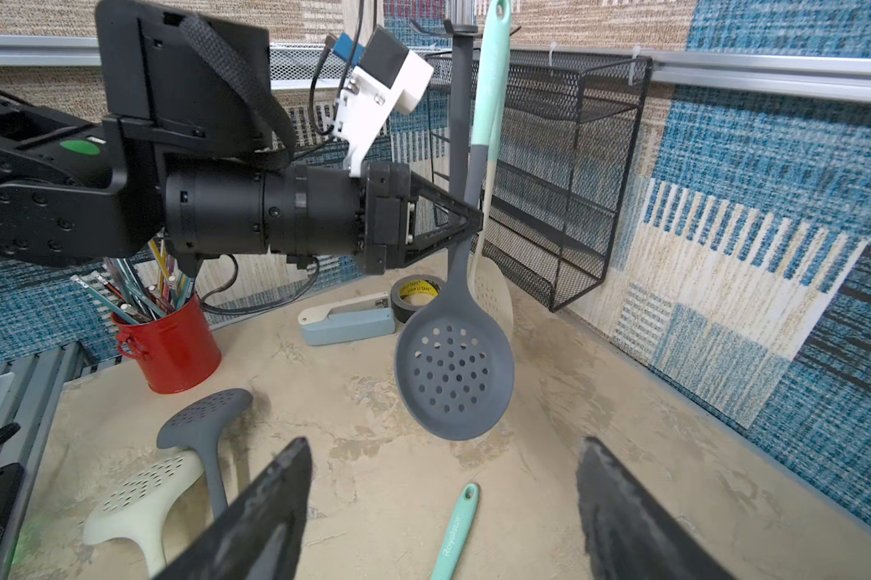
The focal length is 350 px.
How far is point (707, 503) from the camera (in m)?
0.38
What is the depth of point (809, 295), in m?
0.38
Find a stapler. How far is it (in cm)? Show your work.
Location: (345, 317)
Endpoints: (300, 328), (391, 312)
Size in pixels = sqrt((391 - 300)^2 + (328 - 312)^2) = 92 px
Physical size: about 14.3 cm
Distance from the camera = focal length * physical size / size in pixels = 350 * 14.3 / 92 = 54.4 cm
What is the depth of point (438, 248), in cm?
27.0
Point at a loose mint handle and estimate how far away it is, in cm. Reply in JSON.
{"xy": [455, 528], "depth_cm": 34.9}
